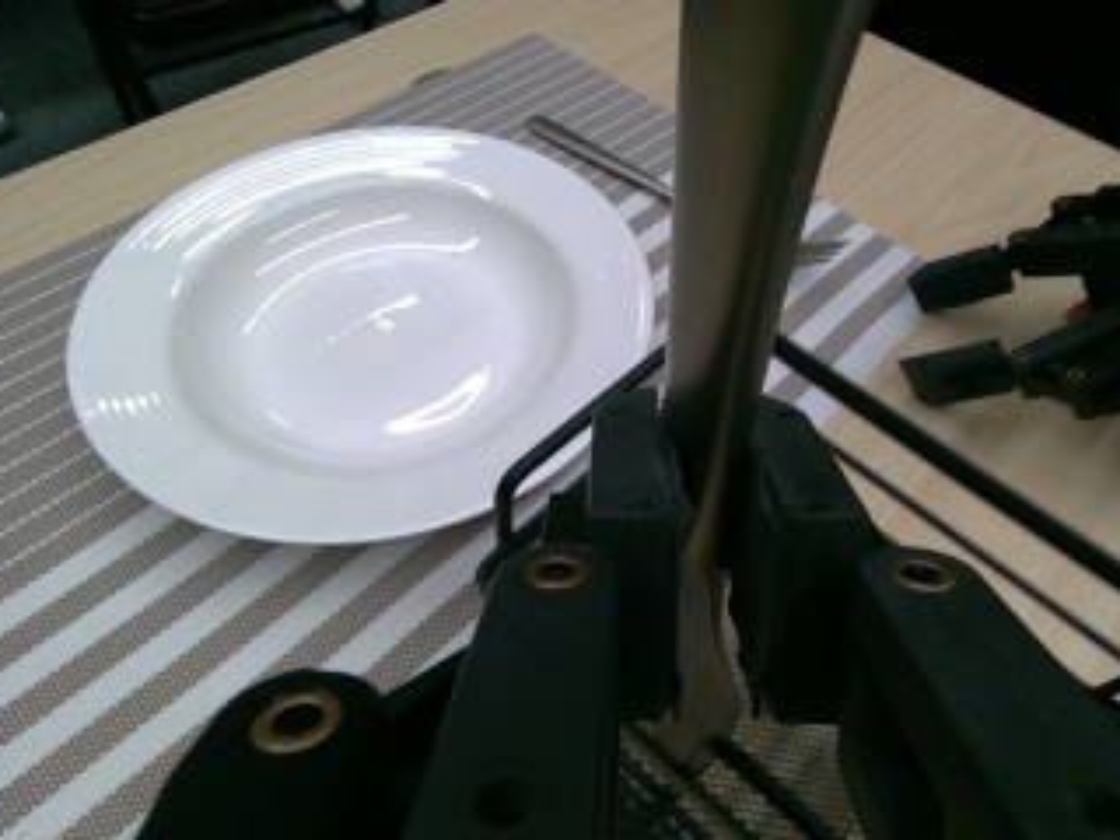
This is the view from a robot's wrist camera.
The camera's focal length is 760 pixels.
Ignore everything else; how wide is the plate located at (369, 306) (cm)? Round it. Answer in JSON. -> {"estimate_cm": 21}
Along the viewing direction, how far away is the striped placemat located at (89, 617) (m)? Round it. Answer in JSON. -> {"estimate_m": 0.24}
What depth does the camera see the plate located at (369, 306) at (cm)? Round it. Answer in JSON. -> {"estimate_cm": 32}
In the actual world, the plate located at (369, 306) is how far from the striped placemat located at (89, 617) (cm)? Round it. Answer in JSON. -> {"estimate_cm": 15}
